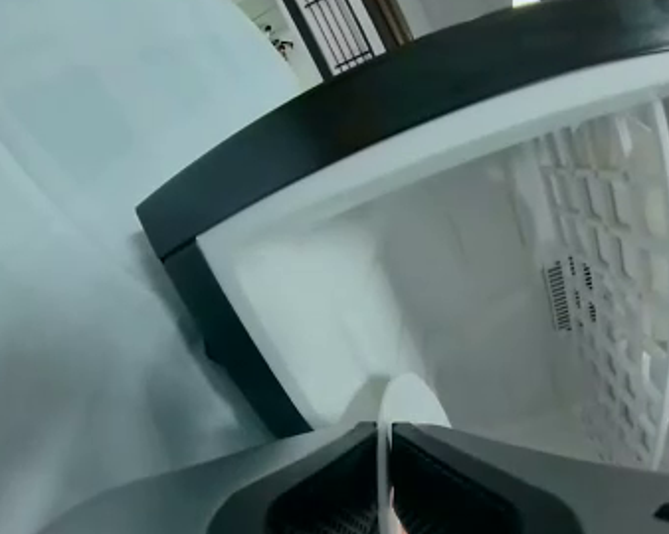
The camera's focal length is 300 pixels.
Find which of the surface at x=648, y=264 and the surface at x=477, y=127 lies farther from the camera. surface at x=648, y=264
What depth does the camera see the surface at x=567, y=186 at (meters)? Number only. 0.188
Estimate depth: the surface at x=539, y=202. Give it in meters. Number only. 0.238
What's the as-the-crow-flies distance from the surface at x=171, y=459 to the surface at x=567, y=186 (meters)? Number only. 0.292
Say the depth of the surface at x=565, y=252. Give it in meters. Number only. 0.231
What depth does the camera see the surface at x=604, y=182 at (meters)? Number only. 0.134
If I drew a straight line from the surface at x=565, y=252 to the surface at x=477, y=127, how long would it be (meters)? Number only. 0.237
